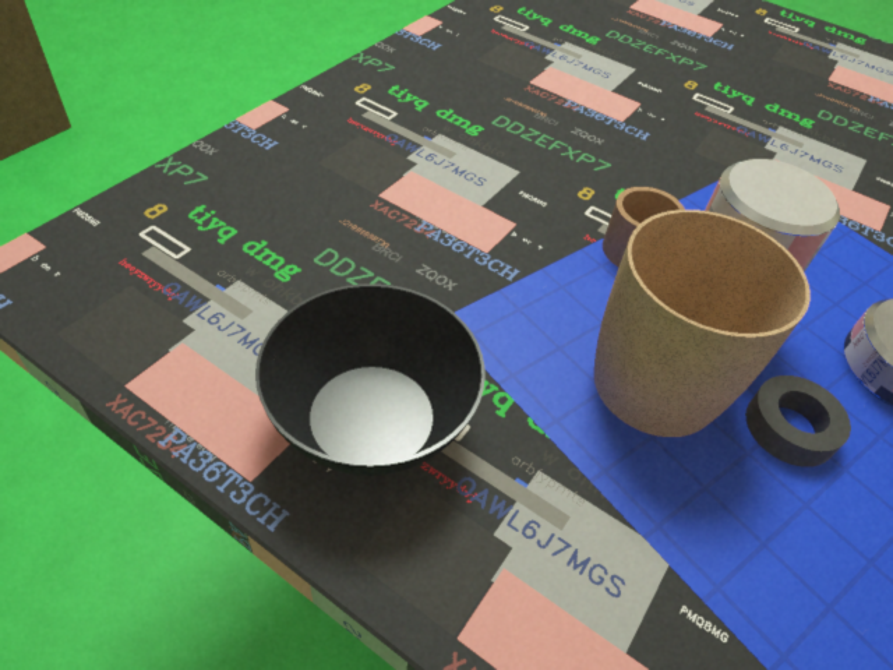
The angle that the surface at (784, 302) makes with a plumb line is 1°.
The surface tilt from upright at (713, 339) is 1°.
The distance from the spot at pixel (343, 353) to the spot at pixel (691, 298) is 23 cm.
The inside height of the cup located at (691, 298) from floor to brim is 10 cm.
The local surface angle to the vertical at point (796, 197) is 90°.
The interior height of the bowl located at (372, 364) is 5 cm.
